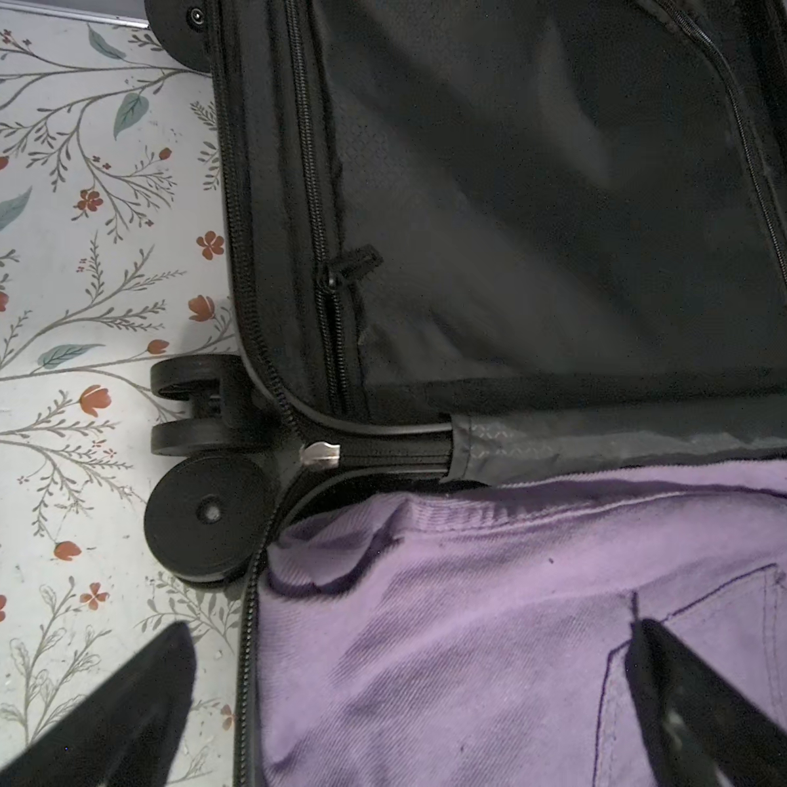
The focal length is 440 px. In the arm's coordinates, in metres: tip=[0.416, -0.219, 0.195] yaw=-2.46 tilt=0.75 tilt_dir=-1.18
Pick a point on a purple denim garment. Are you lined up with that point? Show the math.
Purple denim garment: pixel (442, 632)
Spot straight below the gripper: (357, 594)
Offset right in the picture ~ 0.034 m
Offset up in the picture ~ -0.016 m
Picture right, in the arm's axes = (cos(yaw), sin(yaw)) = (cos(-2.46), sin(-2.46)) = (-0.777, -0.630)
Picture up, in the arm's axes = (-sin(yaw), cos(yaw)) = (0.630, -0.777)
Move = offset right * picture right + offset up * picture up = 0.034 * (-0.777, -0.630) + (-0.016) * (0.630, -0.777) = (-0.036, -0.009) m
Target = tip + move = (0.416, -0.219) + (-0.036, -0.009) = (0.380, -0.228) m
Length of the move = sqrt((-0.036)**2 + (-0.009)**2) = 0.037 m
Lined up (within 0.02 m)? 0.037 >= 0.02, so no
